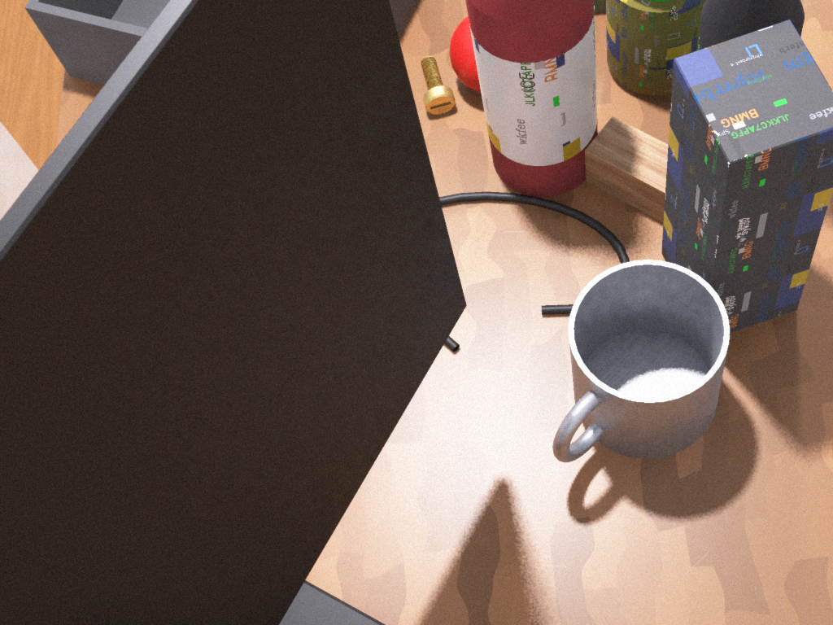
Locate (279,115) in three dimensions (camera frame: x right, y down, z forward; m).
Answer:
(-0.046, -0.066, 0.394)

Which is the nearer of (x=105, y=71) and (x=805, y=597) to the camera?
(x=805, y=597)

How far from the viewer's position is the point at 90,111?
318mm

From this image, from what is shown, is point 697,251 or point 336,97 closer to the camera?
point 336,97

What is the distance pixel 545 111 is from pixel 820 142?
200 mm

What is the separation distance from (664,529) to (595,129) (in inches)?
10.79

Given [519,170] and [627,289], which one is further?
[519,170]

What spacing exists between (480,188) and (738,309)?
0.208m

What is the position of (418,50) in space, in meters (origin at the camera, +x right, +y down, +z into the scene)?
(0.002, -0.202, 0.910)

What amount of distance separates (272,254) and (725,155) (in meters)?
0.265

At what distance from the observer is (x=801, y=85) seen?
23.47 inches

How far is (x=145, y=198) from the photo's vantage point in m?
0.346

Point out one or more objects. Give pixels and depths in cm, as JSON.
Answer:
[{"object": "box", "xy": [748, 170], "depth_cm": 59.3}, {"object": "bolt", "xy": [436, 91], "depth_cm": 86.1}]

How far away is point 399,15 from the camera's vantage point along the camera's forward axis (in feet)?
2.968

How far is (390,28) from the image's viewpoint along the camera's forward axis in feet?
1.446

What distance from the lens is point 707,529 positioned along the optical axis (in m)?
0.711

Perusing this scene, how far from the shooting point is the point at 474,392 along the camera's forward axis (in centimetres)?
77.4

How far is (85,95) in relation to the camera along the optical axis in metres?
0.941
